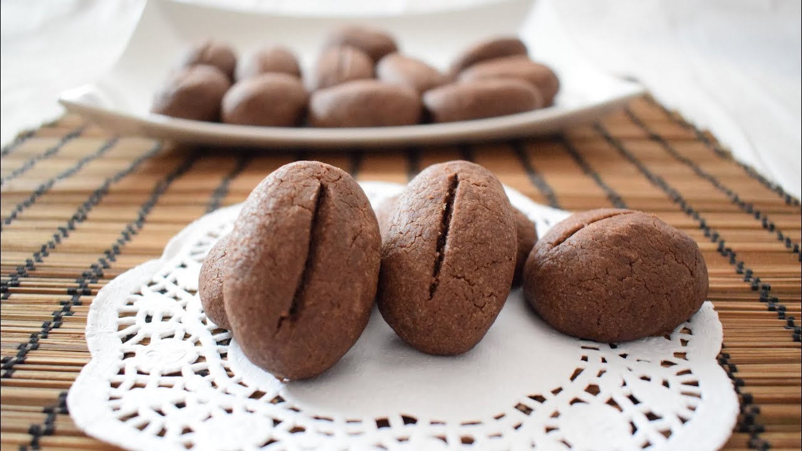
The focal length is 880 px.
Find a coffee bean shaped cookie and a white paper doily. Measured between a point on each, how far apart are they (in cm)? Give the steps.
Coffee bean shaped cookie: at (301, 269), depth ~ 18.1 cm
White paper doily: at (385, 374), depth ~ 19.1 cm
Gap in the image plane ~ 2.9 cm
Depth gap = 19.1 - 18.1 = 1.0 cm
Distance = sqrt(gap in the image plane**2 + depth gap**2) = sqrt(2.9**2 + 1.0**2) = 3.1 cm
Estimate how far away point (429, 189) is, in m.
0.206
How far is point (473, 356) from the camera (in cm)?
19.7
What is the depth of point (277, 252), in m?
0.179
